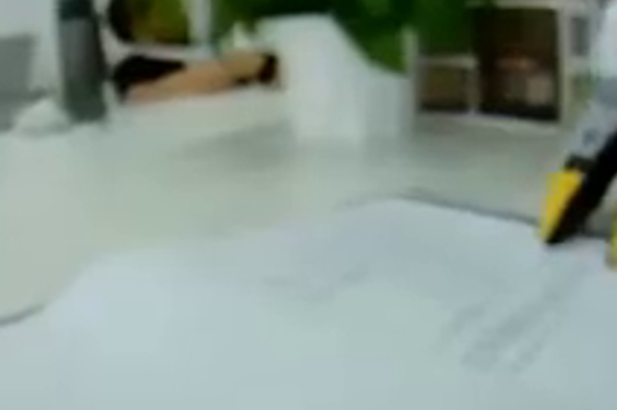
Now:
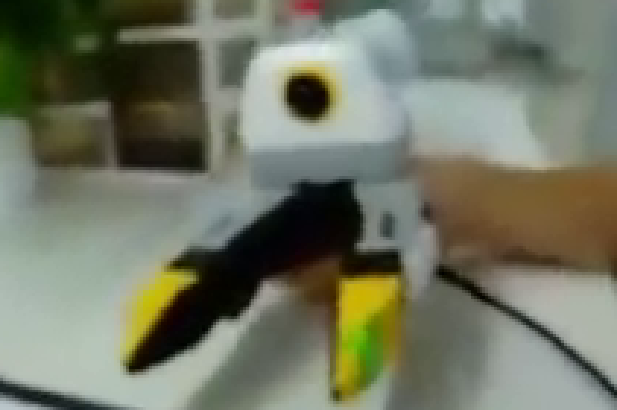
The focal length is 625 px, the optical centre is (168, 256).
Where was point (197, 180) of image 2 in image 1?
[549, 129]
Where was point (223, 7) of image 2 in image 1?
out of view
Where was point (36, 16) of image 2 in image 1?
out of view
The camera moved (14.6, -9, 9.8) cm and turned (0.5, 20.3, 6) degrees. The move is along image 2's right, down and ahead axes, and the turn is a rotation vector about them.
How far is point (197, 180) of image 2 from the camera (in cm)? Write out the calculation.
Same point in image 1: (549, 129)
Lens distortion: too large to triangulate
Depth by eye ≈ 57.2 cm
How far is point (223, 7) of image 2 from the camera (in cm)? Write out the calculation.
Same point in image 1: out of view, so can't triangulate
Depth by eye ≈ 55.9 cm
